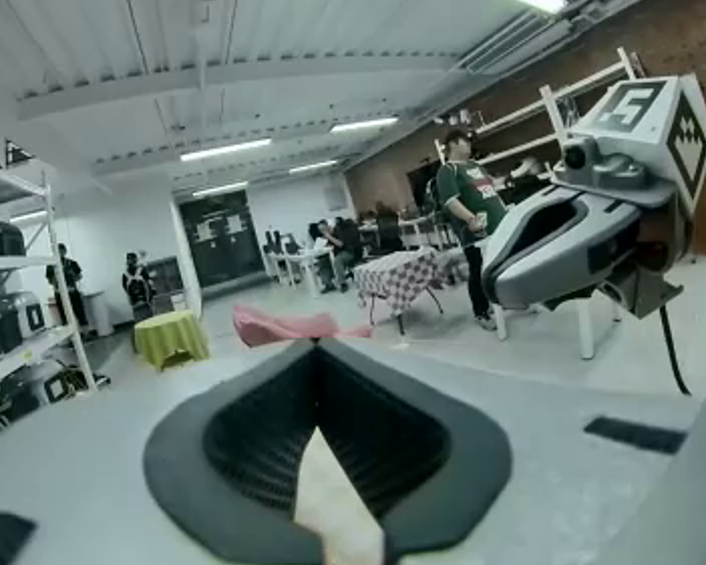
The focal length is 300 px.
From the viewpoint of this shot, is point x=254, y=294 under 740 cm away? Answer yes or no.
Yes.
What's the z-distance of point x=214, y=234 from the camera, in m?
Roughly 4.935 m.
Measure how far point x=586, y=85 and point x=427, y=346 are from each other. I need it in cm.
It's about 329.2 cm.
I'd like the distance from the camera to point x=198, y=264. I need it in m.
Around 4.908 m.
